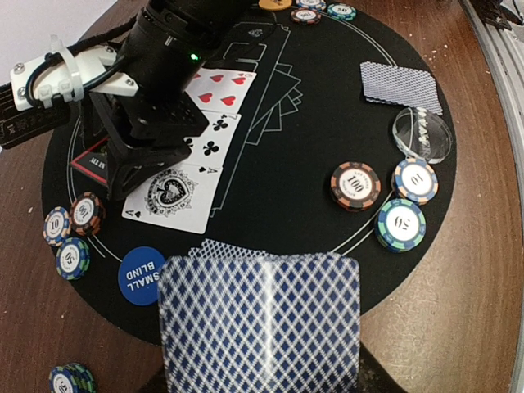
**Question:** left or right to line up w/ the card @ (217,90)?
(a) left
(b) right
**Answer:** a

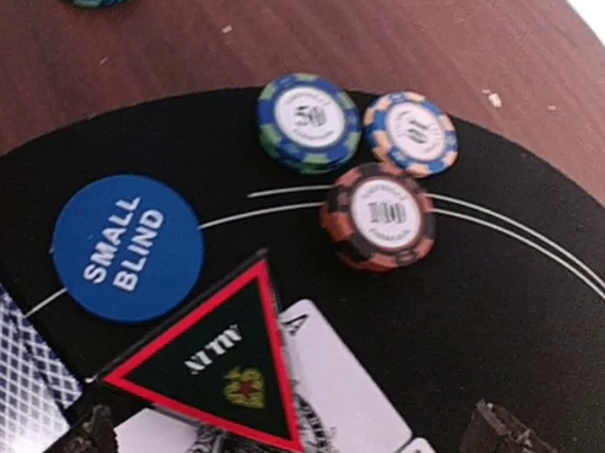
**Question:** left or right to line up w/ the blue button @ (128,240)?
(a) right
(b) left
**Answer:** b

